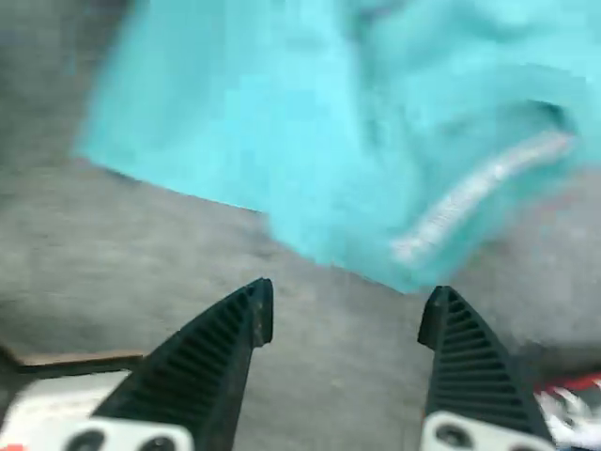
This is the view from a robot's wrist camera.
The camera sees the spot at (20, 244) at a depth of 0.199 metres.
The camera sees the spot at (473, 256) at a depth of 0.221 metres.
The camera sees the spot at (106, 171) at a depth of 0.194 metres.
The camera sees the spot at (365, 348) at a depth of 0.230 metres.
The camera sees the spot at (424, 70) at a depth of 0.194 metres.
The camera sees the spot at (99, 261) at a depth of 0.204 metres.
